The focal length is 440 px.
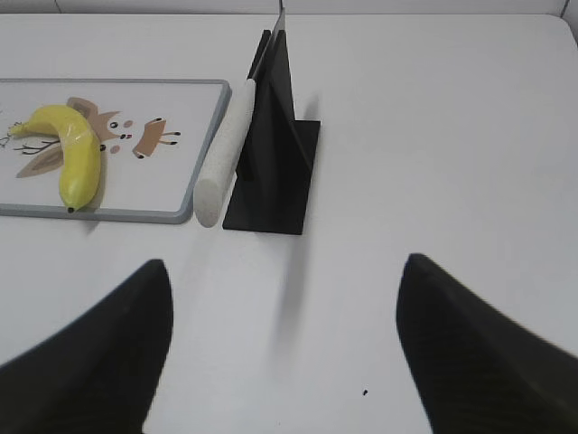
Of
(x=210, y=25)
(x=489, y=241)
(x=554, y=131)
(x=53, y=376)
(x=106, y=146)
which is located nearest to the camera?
(x=53, y=376)

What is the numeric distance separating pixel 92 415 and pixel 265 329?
29.7 centimetres

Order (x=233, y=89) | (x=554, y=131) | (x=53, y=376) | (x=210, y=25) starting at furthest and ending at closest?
(x=210, y=25), (x=233, y=89), (x=554, y=131), (x=53, y=376)

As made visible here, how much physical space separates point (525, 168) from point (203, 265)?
32.4 centimetres

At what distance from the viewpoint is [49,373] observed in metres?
0.071

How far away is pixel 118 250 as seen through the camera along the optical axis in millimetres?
426

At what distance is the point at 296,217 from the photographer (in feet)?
1.393

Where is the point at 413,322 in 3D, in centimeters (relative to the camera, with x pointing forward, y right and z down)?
(11.0, 3.0, 3.0)

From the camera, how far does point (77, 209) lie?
42.9 centimetres

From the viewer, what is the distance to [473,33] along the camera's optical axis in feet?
1.900

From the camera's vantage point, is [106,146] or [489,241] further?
[106,146]

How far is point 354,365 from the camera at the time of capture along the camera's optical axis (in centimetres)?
33.9

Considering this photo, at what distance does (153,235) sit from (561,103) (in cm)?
45.4

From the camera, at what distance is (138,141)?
509 millimetres

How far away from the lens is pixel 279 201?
17.24 inches

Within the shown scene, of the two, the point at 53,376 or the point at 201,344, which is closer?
the point at 53,376

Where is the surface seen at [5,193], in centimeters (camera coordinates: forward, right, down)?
(47.9, -30.5, -0.7)

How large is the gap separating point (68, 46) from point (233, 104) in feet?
1.490

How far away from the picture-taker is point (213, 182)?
0.269 meters

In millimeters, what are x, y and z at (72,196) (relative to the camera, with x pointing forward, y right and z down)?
(427, -208, -4)

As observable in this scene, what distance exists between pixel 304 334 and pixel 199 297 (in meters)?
0.099

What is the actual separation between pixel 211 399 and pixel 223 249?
0.429ft

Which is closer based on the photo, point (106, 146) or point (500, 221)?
point (500, 221)
